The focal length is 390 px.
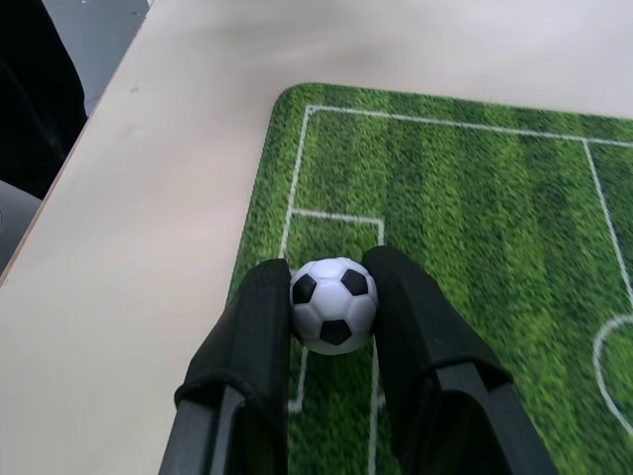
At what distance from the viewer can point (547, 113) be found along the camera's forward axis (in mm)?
161

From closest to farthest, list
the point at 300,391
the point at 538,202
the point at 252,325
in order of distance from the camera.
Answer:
1. the point at 252,325
2. the point at 300,391
3. the point at 538,202

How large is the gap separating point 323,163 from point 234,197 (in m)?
0.04

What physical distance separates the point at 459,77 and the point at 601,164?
67 mm

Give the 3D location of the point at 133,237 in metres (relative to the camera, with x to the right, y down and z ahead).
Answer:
(-0.059, 0.000, 0.128)

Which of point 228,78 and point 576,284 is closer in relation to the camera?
point 576,284

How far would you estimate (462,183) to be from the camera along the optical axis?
14.3 centimetres

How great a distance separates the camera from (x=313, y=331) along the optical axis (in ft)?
0.27

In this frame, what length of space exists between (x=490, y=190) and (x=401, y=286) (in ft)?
0.28

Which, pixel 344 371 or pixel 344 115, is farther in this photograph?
pixel 344 115

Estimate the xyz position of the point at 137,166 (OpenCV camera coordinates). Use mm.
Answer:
(-64, -26, 144)

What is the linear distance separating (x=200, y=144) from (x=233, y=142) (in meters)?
0.01

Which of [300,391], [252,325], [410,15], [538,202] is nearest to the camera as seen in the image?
[252,325]

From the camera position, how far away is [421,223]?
0.440ft

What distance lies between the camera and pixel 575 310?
0.12 meters

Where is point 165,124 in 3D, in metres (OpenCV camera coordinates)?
(-0.058, -0.045, 0.155)

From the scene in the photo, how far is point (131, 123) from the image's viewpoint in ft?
0.51

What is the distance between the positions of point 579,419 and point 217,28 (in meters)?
0.21

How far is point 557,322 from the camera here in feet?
0.39

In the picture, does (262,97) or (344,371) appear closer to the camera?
(344,371)

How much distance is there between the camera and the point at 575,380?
0.11 m

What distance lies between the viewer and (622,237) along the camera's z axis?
5.21 inches
